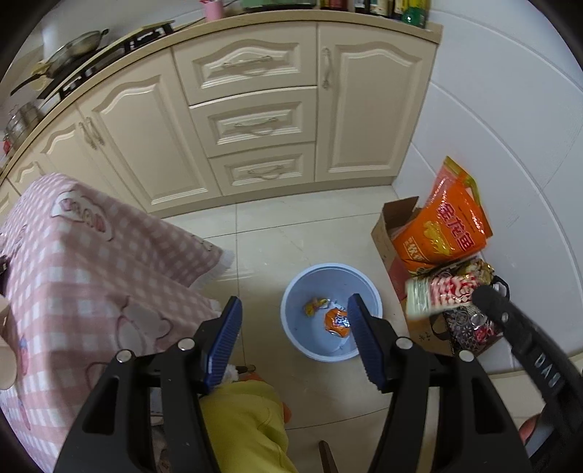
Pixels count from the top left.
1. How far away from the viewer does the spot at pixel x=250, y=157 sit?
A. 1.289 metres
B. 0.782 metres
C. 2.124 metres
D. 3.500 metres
B. 0.782 metres
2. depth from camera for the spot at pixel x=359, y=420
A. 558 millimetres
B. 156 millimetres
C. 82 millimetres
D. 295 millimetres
A. 558 millimetres
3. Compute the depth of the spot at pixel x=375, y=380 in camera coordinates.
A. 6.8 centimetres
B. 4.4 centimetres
A. 6.8 centimetres
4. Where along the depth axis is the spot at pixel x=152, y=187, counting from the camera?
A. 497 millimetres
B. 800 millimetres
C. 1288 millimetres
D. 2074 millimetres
B. 800 millimetres
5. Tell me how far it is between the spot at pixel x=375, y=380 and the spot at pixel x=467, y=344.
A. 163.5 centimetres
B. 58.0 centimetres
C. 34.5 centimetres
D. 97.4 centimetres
B. 58.0 centimetres
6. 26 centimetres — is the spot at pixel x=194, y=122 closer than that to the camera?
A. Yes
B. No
B. No
